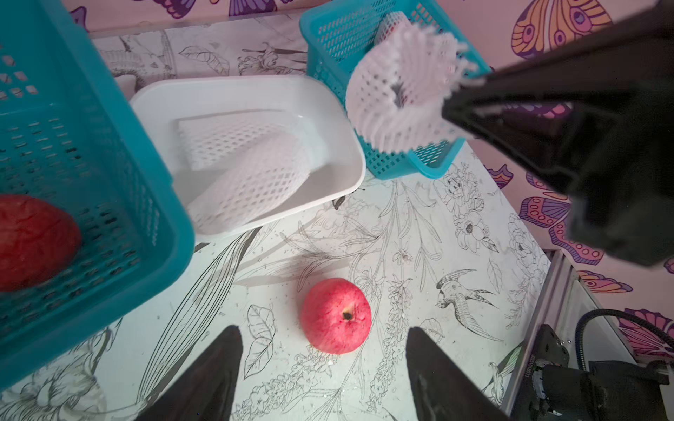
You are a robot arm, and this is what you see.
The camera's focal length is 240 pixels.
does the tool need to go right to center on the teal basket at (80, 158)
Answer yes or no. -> no
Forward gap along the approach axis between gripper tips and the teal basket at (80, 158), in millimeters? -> 173 millimeters in the pointing direction.
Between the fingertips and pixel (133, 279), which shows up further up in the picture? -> In the picture, pixel (133, 279) appears further up.
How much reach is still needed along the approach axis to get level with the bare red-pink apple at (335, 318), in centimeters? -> Approximately 9.9 centimeters.
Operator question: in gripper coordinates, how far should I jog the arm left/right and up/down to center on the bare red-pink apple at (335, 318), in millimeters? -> Move the gripper 10 millimeters to the right and 109 millimeters down.
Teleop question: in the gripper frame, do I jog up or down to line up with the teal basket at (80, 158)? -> In the end effector's frame, pointing straight at the teal basket at (80, 158) requires the gripper to move up.
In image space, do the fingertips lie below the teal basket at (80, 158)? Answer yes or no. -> Yes.
